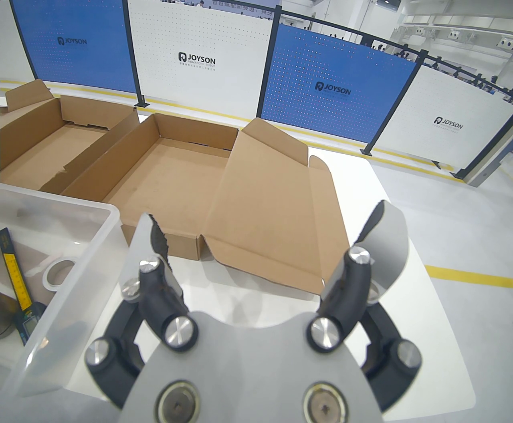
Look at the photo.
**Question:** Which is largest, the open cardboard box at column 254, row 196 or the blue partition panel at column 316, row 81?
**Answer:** blue partition panel

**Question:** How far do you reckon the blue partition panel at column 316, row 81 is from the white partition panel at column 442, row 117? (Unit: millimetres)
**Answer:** 1499

